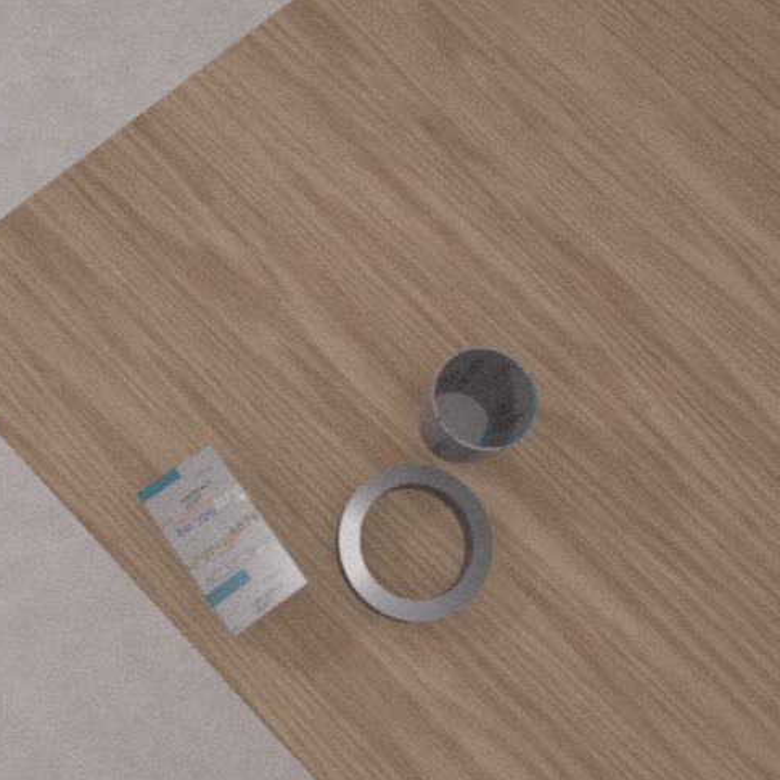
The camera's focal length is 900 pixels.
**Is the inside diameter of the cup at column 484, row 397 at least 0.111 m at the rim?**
No.

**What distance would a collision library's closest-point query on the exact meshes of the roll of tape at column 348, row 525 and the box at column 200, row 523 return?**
0.026 m.

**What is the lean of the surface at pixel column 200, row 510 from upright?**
90°.

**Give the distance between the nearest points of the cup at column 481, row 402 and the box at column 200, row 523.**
0.118 m.

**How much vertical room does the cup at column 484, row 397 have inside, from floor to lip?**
0.078 m.

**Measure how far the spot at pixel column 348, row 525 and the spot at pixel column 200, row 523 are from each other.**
0.096 m.

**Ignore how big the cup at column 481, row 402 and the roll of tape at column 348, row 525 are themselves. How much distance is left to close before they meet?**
0.008 m.

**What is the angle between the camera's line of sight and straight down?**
18°.

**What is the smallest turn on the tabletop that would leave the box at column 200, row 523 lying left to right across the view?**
52°.

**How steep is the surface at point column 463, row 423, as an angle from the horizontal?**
0°.

